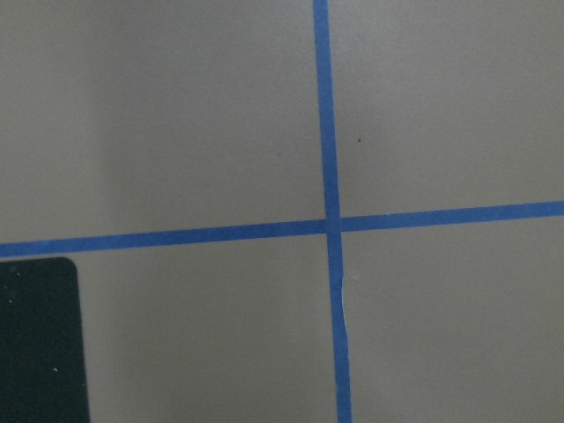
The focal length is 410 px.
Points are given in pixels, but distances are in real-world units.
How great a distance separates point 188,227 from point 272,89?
0.112 metres

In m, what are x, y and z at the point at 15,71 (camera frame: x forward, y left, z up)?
(0.283, 0.187, 0.097)

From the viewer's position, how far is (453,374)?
282 millimetres

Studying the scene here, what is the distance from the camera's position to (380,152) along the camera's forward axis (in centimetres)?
27.9

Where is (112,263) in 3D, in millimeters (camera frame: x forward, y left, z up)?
(285, 119, -37)

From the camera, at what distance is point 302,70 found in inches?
10.97

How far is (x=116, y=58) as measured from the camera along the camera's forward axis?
281 millimetres

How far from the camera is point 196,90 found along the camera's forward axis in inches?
11.05

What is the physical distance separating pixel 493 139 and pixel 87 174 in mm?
281

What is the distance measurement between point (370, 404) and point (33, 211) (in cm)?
27.3

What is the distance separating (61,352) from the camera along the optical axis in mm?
287

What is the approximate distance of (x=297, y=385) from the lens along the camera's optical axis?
0.285 metres

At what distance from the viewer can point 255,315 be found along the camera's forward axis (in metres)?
0.284

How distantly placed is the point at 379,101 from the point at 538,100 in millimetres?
107

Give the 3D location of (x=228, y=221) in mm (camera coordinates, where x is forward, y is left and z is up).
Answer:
(283, 37, -8)

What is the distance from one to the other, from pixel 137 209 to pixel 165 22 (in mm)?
131

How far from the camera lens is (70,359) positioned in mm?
287

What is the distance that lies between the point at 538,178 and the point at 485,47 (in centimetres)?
9.7
